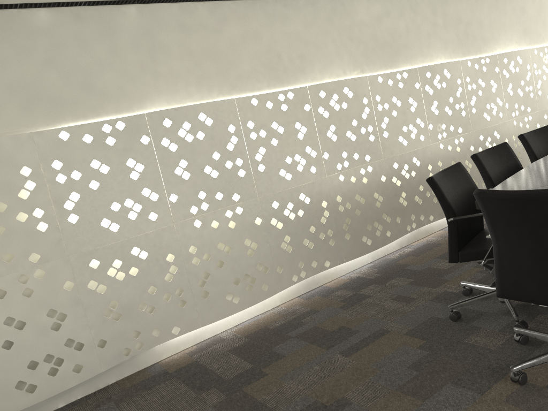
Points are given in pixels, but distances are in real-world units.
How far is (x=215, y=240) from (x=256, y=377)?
91cm

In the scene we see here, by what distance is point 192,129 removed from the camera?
2.82 m

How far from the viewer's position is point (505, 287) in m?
1.83

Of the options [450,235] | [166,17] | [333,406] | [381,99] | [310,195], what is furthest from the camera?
[381,99]

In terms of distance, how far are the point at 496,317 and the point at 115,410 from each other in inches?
76.1

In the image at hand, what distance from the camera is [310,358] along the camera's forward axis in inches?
94.0

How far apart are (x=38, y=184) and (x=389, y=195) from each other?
2503mm

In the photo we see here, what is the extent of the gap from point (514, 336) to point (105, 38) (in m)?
2.55

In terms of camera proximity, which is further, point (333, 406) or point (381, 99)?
point (381, 99)

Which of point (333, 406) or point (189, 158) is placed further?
point (189, 158)

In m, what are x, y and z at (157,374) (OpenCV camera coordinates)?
(-0.64, 0.93, 2.61)

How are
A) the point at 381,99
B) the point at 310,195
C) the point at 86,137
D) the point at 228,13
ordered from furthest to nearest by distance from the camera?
1. the point at 381,99
2. the point at 310,195
3. the point at 228,13
4. the point at 86,137

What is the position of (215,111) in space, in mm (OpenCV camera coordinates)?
(-359, -578, 2903)

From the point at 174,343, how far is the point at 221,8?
2.10 meters

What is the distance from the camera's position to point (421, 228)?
13.3 ft

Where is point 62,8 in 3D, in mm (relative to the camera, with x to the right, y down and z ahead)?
(-1115, -1039, 2500)

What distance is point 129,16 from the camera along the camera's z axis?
2.69m

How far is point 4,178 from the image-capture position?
2289 mm

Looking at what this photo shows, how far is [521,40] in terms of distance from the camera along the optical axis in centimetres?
492

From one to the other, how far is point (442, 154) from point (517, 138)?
3.89 feet

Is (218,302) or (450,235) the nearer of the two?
(450,235)

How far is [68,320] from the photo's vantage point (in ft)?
8.04

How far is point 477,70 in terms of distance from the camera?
4420mm
